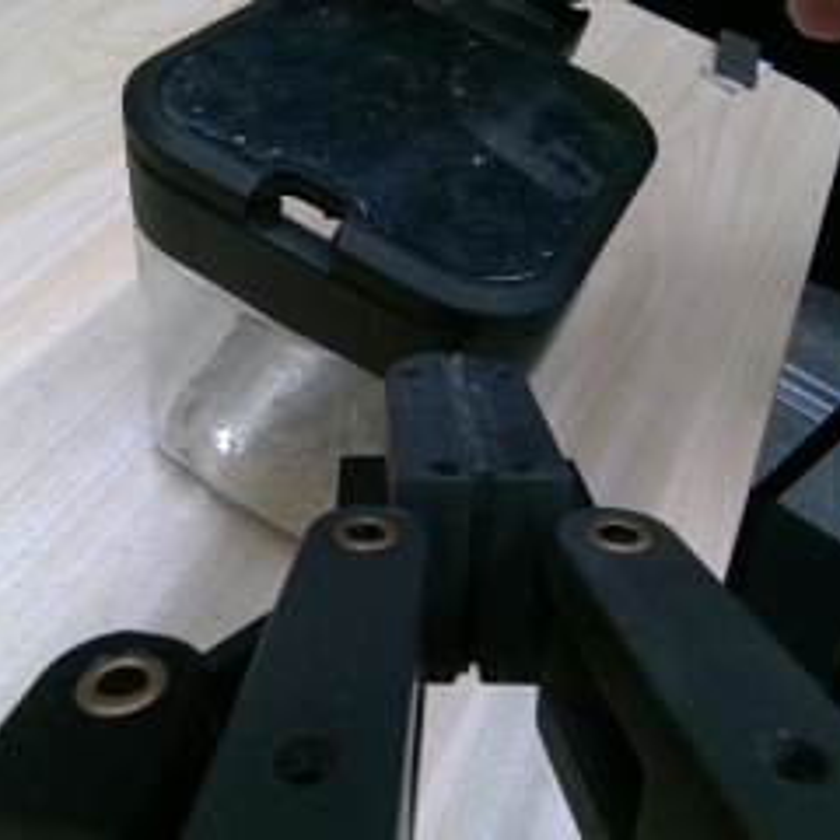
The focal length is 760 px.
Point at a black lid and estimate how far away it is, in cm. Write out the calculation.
Position in the image: (358, 106)
Edges: (180, 45), (576, 282)
Span in pixels = sqrt((576 - 180)^2 + (282 - 45)^2) = 462 px
Real span: about 7.0 cm
Distance from the camera = focal length * real span / span in pixels = 760 * 7.0 / 462 = 11.5 cm
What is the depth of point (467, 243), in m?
0.103
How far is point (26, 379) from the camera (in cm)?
17.9
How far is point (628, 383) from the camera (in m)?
0.223
